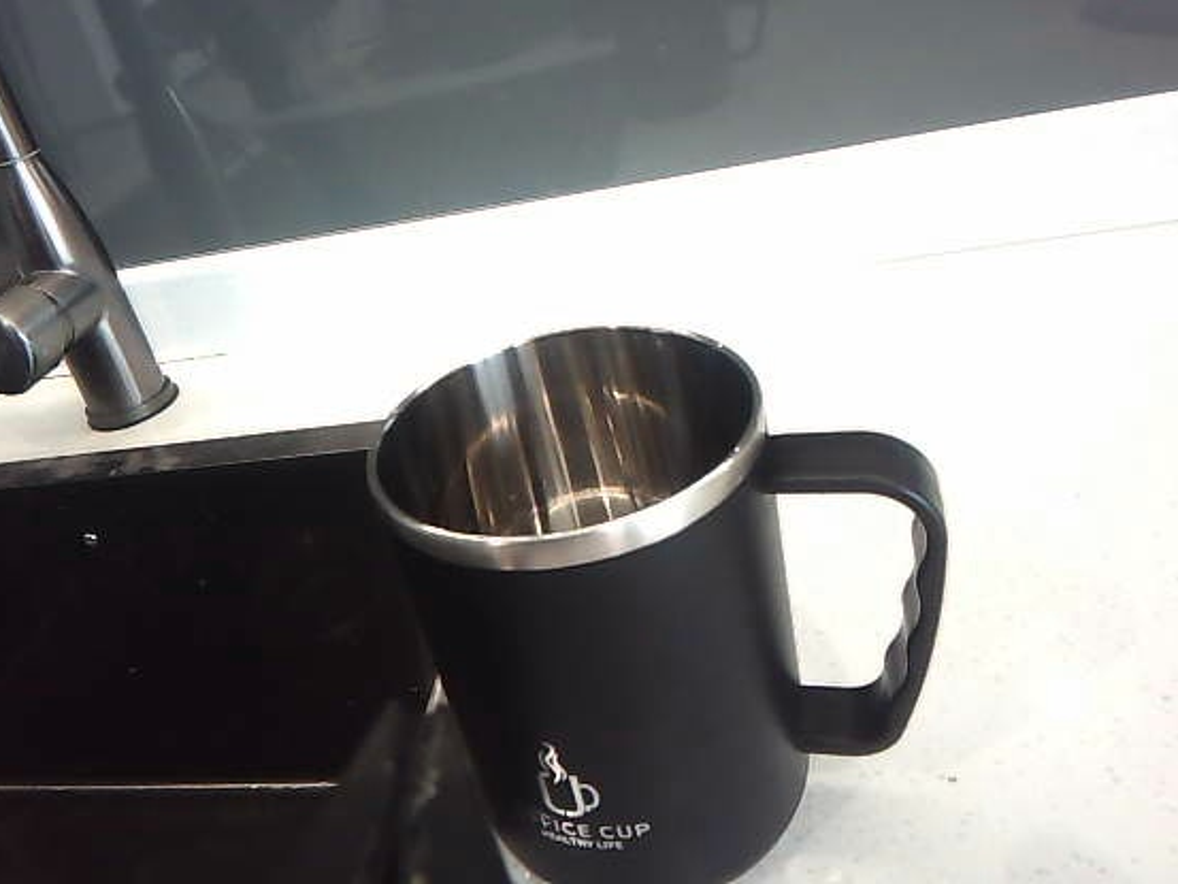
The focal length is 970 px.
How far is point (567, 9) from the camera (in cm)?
45.9
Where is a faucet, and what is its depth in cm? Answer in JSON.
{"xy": [67, 309], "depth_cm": 47.0}
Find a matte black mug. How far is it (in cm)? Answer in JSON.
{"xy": [578, 488], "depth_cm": 24.9}
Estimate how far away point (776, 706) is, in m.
0.207
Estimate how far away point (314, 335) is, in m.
0.549
